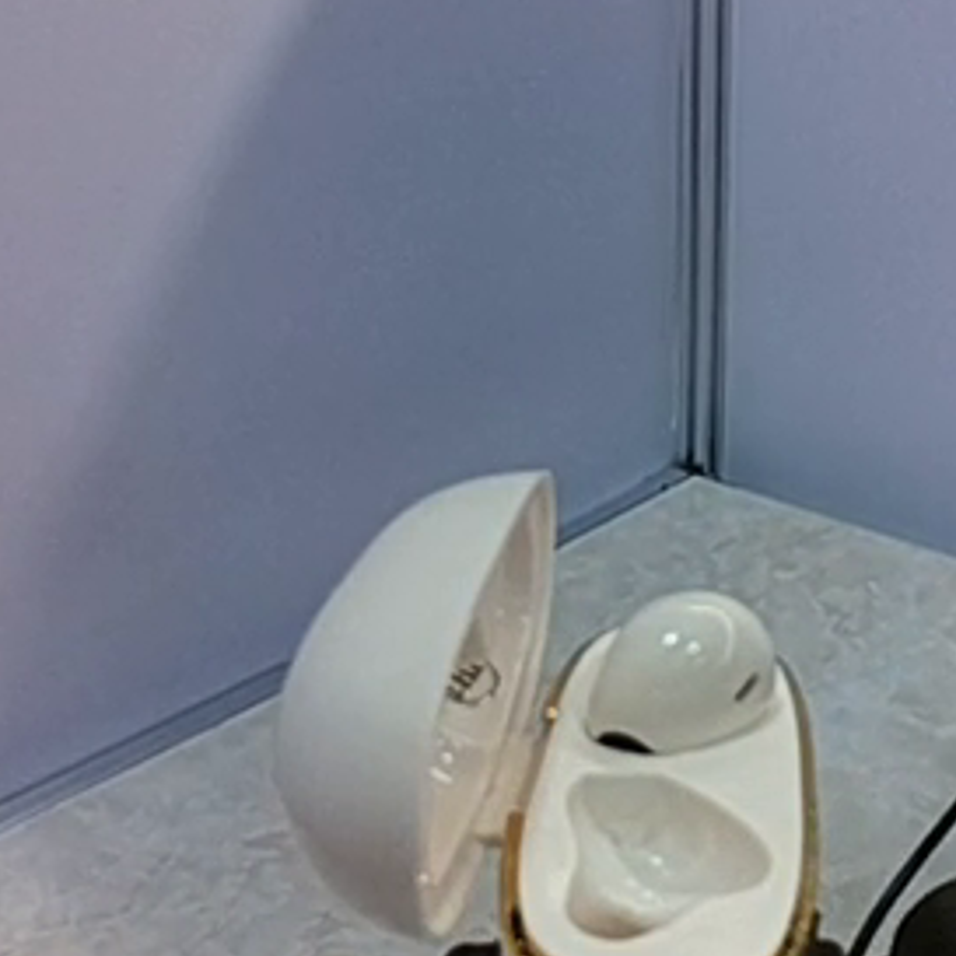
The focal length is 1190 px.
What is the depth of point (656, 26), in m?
0.913
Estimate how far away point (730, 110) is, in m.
0.975
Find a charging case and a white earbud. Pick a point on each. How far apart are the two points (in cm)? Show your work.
Charging case: pixel (660, 873), depth ≈ 8.0 cm
White earbud: pixel (691, 677), depth ≈ 9.5 cm
Gap in the image plane ≈ 1.1 cm
Depth gap = 9.5 - 8.0 = 1.5 cm
Straight-line distance = √(gap in the image plane² + depth gap²) = √(1.1² + 1.5²) = 1.9 cm
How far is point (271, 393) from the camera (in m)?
0.701
